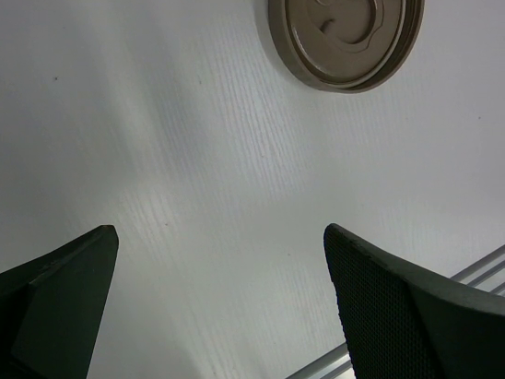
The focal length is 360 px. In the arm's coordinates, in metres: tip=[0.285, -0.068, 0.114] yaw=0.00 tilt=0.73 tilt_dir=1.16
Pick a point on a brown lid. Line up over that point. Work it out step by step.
Brown lid: pixel (346, 21)
Where the gripper would land: (169, 187)
Offset right in the image ~ 0.128 m
Offset up in the image ~ 0.110 m
Image right, in the arm's axes = (cos(yaw), sin(yaw)) = (cos(0.00), sin(0.00)) = (1.000, 0.000)
Image up, in the arm's axes = (-sin(yaw), cos(yaw)) = (0.000, 1.000)
Move = offset right * image right + offset up * image up = 0.128 * (1.000, 0.000) + 0.110 * (0.000, 1.000) = (0.128, 0.110) m
New position = tip + move = (0.285, -0.068) + (0.128, 0.110) = (0.413, 0.042) m
Distance to move = sqrt(0.128**2 + 0.110**2) = 0.169 m
Lined up before the move (within 0.02 m)? 0.169 >= 0.02, so no
